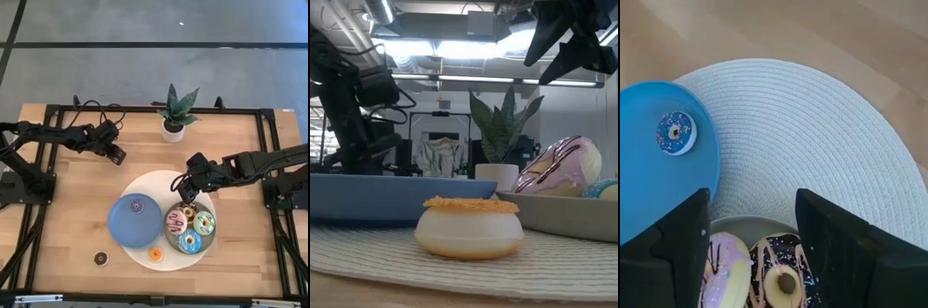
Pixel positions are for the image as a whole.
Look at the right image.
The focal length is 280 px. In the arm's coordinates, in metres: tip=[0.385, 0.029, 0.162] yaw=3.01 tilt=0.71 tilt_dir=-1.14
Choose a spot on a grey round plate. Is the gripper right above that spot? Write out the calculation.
Grey round plate: pixel (742, 224)
Going straight down, the gripper lands at: (821, 210)
Gap right in the image ≈ -0.075 m
Gap up in the image ≈ -0.014 m
Image right, in the arm's axes = (cos(yaw), sin(yaw)) = (cos(3.01), sin(3.01)) = (-0.991, 0.131)
Image up, in the arm's axes = (-sin(yaw), cos(yaw)) = (-0.131, -0.991)
Move = gap right × image right + gap up × image up = -0.075 × (-0.991, 0.131) + (-0.014) × (-0.131, -0.991) = (0.076, 0.004) m
New position = tip + move = (0.385, 0.029) + (0.076, 0.004) = (0.461, 0.033) m
Distance to move = √(0.076² + 0.004²) = 0.076 m
Lined up (within 0.02 m)? 0.076 ≥ 0.02, so no
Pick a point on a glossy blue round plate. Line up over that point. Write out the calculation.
Glossy blue round plate: pixel (623, 183)
Going straight down, the gripper lands at: (821, 210)
Gap right in the image ≈ -0.233 m
Gap up in the image ≈ 0.034 m
Image right, in the arm's axes = (cos(yaw), sin(yaw)) = (cos(3.01), sin(3.01)) = (-0.991, 0.131)
Image up, in the arm's axes = (-sin(yaw), cos(yaw)) = (-0.131, -0.991)
Move = gap right × image right + gap up × image up = -0.233 × (-0.991, 0.131) + 0.034 × (-0.131, -0.991) = (0.226, -0.064) m
New position = tip + move = (0.385, 0.029) + (0.226, -0.064) = (0.611, -0.035) m
Distance to move = √(0.226² + (-0.064)²) = 0.235 m
Lined up already (within 0.02 m)? 0.235 ≥ 0.02, so no
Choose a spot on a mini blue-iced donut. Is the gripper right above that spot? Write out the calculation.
Mini blue-iced donut: pixel (675, 132)
Going straight down, the gripper lands at: (821, 210)
Gap right in the image ≈ -0.150 m
Gap up in the image ≈ 0.087 m
Image right, in the arm's axes = (cos(yaw), sin(yaw)) = (cos(3.01), sin(3.01)) = (-0.991, 0.131)
Image up, in the arm's axes = (-sin(yaw), cos(yaw)) = (-0.131, -0.991)
Move = gap right × image right + gap up × image up = -0.150 × (-0.991, 0.131) + 0.087 × (-0.131, -0.991) = (0.137, -0.106) m
New position = tip + move = (0.385, 0.029) + (0.137, -0.106) = (0.522, -0.077) m
Distance to move = √(0.137² + (-0.106)²) = 0.173 m
Lined up (within 0.02 m)? 0.173 ≥ 0.02, so no
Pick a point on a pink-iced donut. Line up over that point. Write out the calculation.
Pink-iced donut: pixel (727, 260)
Going straight down, the gripper lands at: (821, 210)
Gap right in the image ≈ -0.070 m
Gap up in the image ≈ -0.042 m
Image right, in the arm's axes = (cos(yaw), sin(yaw)) = (cos(3.01), sin(3.01)) = (-0.991, 0.131)
Image up, in the arm's axes = (-sin(yaw), cos(yaw)) = (-0.131, -0.991)
Move = gap right × image right + gap up × image up = -0.070 × (-0.991, 0.131) + (-0.042) × (-0.131, -0.991) = (0.075, 0.032) m
New position = tip + move = (0.385, 0.029) + (0.075, 0.032) = (0.460, 0.061) m
Distance to move = √(0.075² + 0.032²) = 0.082 m
Lined up already (within 0.02 m)? 0.082 ≥ 0.02, so no
